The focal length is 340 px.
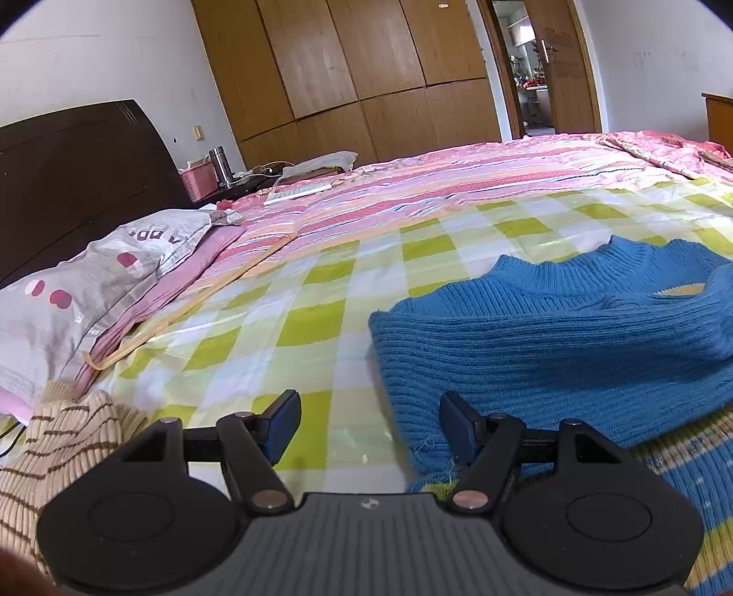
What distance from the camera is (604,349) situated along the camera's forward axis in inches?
5.66

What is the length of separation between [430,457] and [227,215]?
32.06 inches

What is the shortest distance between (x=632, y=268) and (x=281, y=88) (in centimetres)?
223.8

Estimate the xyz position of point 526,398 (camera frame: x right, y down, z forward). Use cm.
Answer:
(8.0, 4.1, 15.8)

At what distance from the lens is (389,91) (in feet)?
5.827

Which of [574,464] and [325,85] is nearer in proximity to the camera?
[574,464]

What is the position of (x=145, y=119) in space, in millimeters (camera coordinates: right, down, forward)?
(-902, -799, 987)

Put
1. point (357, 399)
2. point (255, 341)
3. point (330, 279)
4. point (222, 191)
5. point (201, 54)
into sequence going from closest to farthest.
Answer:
1. point (357, 399)
2. point (255, 341)
3. point (330, 279)
4. point (222, 191)
5. point (201, 54)

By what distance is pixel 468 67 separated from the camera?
1654 mm

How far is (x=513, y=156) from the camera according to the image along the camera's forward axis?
2.347 ft

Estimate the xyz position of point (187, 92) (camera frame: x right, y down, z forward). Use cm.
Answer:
(-103.6, -128.3, 142.5)

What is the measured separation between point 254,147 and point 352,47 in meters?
0.930

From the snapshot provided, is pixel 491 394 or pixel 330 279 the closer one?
pixel 491 394

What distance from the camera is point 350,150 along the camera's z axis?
200.0 cm

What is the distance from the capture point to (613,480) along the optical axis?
0.181 ft

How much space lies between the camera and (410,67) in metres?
1.680

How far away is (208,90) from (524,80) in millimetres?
3983

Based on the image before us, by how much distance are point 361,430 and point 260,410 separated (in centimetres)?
7.3

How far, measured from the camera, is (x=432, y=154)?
1.013 metres

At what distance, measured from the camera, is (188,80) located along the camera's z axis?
4.691 feet

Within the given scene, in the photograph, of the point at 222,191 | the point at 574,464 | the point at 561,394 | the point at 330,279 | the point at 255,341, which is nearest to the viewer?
the point at 574,464

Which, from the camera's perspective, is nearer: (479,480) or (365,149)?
(479,480)

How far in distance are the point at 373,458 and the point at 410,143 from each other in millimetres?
2159
